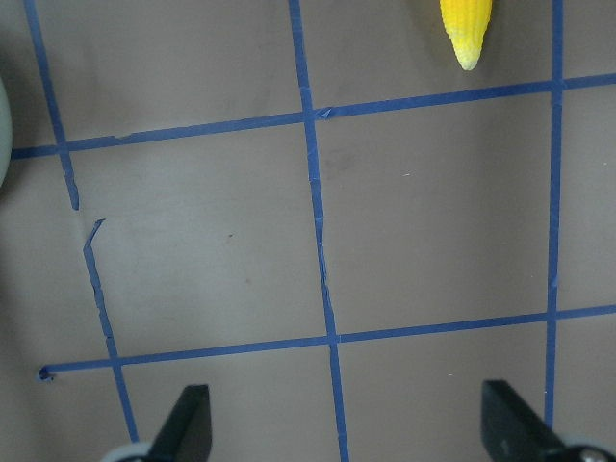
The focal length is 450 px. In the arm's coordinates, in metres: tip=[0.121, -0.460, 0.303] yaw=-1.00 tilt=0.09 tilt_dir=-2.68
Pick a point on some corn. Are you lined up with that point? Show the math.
Corn: at (465, 16)
Where the gripper would land: (326, 231)
Error right in the picture ≈ 0.121 m
Error up in the picture ≈ 0.192 m
Picture right, in the arm's axes = (cos(yaw), sin(yaw)) = (cos(-1.00), sin(-1.00)) = (0.540, -0.841)
Picture up, in the arm's axes = (-sin(yaw), cos(yaw)) = (0.841, 0.540)
Move = error right · picture right + error up · picture up = 0.121 · (0.540, -0.841) + 0.192 · (0.841, 0.540) = (0.227, 0.002) m
Target = tip + move = (0.121, -0.460) + (0.227, 0.002) = (0.348, -0.458) m
Distance to move = √(0.227² + 0.002²) = 0.227 m
Lined up (within 0.02 m)? 0.227 ≥ 0.02, so no
